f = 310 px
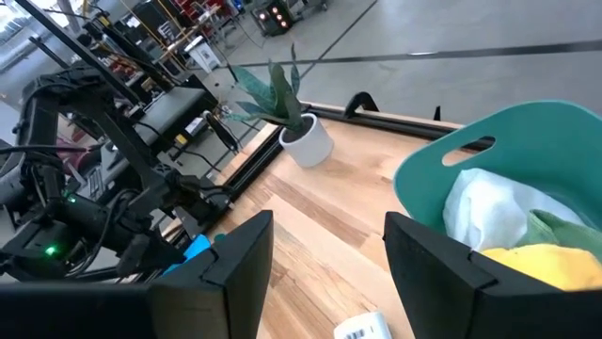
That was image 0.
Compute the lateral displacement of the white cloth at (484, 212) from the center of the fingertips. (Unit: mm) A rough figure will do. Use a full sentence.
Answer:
The lateral move that lines the hand up with the white cloth at (484, 212) is 175 mm right.
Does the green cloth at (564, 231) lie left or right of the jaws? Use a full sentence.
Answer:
With respect to the fingers, the green cloth at (564, 231) is located on the right.
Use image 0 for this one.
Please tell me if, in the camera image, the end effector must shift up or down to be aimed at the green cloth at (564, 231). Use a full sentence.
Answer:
Judging by the wrist camera, the tool tip reaches alignment with the green cloth at (564, 231) by moving down.
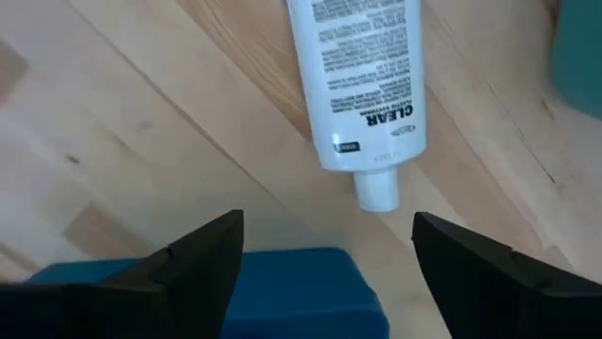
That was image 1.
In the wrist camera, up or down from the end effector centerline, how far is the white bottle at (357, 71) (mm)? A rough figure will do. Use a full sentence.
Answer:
In the wrist view, the vertical jog that puts the tool tip in line with the white bottle at (357, 71) is 49 mm up.
